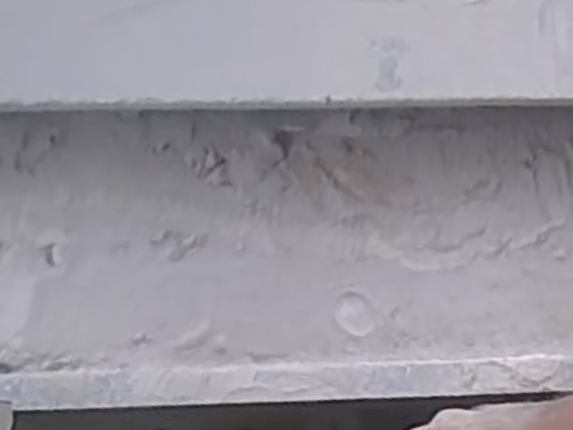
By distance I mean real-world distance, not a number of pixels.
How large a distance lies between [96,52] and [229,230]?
0.132 metres

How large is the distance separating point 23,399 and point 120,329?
6.4 centimetres

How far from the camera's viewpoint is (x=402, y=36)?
0.488 m

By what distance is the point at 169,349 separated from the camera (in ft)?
1.756

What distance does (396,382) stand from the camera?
478 mm

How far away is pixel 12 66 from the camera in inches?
20.21

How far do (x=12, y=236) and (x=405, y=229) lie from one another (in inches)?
9.43

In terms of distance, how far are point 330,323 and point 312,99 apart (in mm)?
134

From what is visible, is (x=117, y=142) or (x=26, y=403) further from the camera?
(x=117, y=142)

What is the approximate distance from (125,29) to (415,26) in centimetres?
16.8

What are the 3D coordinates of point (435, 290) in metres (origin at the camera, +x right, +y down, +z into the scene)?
(0.089, 0.045, 0.520)

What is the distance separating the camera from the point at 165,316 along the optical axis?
1.775 ft

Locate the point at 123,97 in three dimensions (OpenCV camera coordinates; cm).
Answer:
(-9.1, -6.7, 50.3)

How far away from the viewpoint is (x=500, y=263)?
516 millimetres

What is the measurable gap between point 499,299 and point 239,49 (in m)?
0.212

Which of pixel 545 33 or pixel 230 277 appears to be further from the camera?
pixel 230 277

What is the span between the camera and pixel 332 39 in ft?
1.619

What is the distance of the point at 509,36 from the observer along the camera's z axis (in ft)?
1.577

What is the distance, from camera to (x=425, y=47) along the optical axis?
48.5cm

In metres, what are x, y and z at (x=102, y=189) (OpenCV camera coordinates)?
(-0.112, -0.018, 0.561)

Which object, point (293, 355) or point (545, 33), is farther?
point (293, 355)
